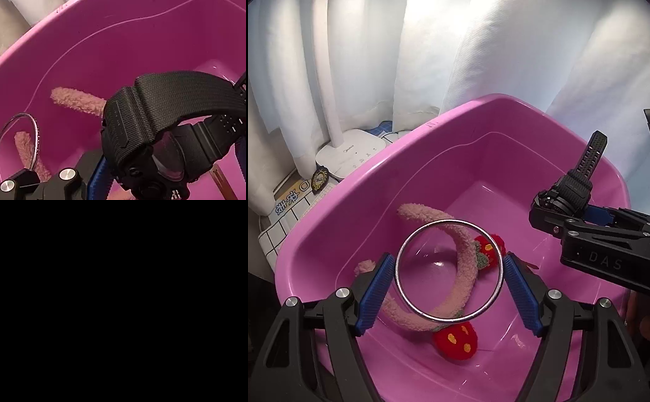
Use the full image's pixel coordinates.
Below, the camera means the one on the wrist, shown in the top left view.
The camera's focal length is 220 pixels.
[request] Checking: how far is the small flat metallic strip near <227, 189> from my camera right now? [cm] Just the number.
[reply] 22.4
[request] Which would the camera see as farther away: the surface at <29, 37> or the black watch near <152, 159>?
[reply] surface at <29, 37>
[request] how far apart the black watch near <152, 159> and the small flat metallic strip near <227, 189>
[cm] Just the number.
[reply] 20.0
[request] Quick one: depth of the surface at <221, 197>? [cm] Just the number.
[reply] 22.3
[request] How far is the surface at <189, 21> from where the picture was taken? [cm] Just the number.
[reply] 23.4
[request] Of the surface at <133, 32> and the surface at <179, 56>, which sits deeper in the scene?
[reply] surface at <179, 56>
